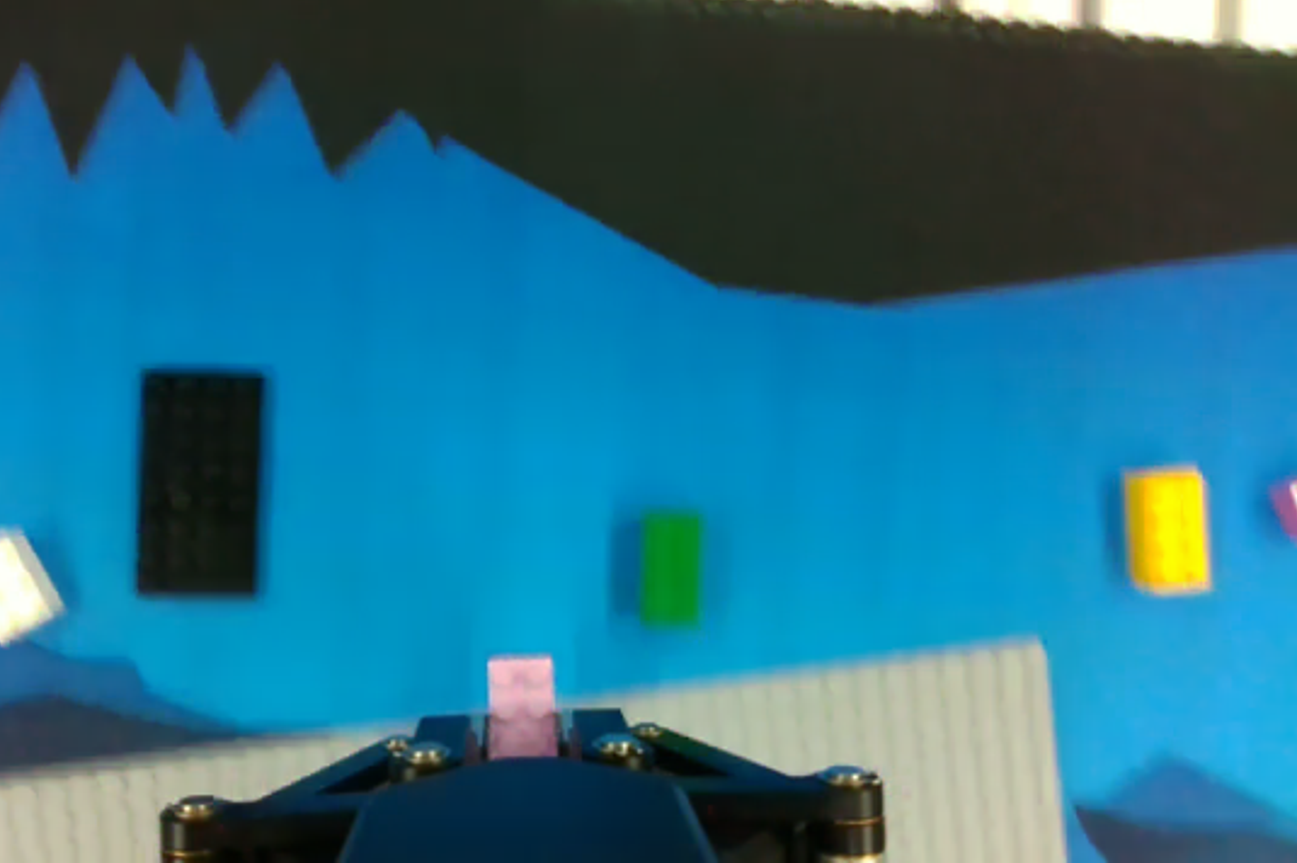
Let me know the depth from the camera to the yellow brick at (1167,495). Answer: 29.8 centimeters.
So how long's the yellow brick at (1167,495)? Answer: 3.5 centimeters.
